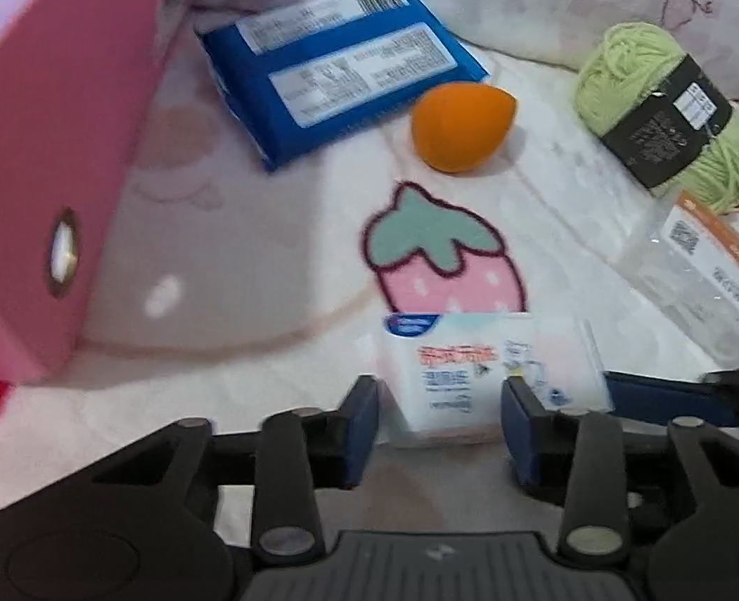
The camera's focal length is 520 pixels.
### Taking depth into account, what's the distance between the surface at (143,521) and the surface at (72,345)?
10.3 cm

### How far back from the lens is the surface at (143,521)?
6.7 cm

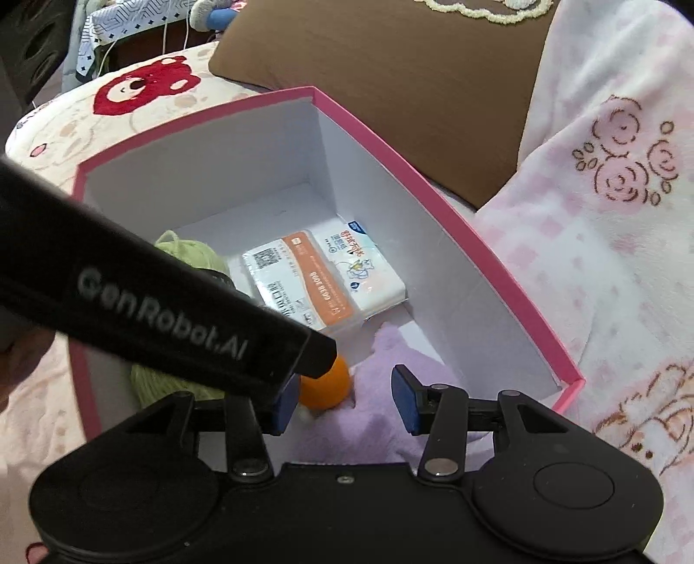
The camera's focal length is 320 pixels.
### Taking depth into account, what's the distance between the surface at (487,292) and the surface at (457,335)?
4.5 cm

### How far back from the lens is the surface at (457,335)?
19.3 cm

